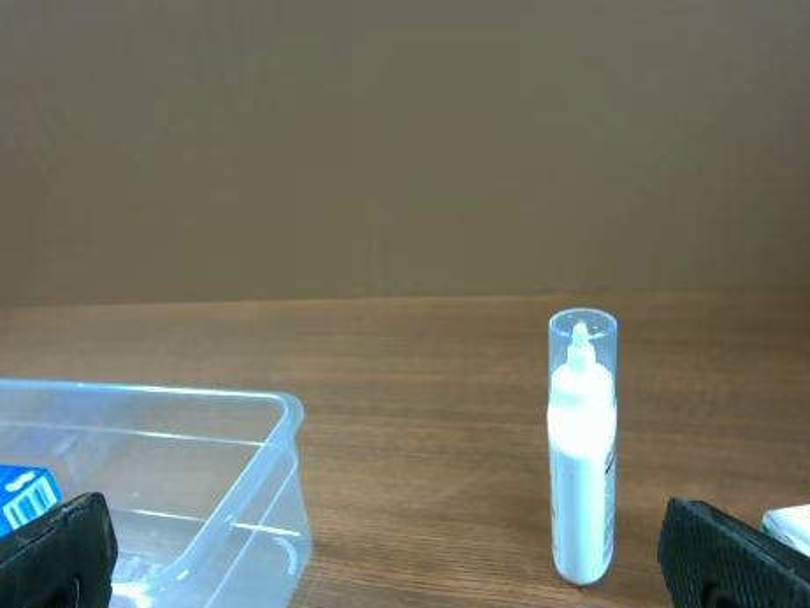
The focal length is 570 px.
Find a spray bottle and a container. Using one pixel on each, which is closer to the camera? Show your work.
Spray bottle: at (580, 327), depth ≈ 25.0 cm
Container: at (183, 450), depth ≈ 34.7 cm
Depths: 25.0 < 34.7
Answer: spray bottle
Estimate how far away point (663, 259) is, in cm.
58.0
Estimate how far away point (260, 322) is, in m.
0.654
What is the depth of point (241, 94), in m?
0.604
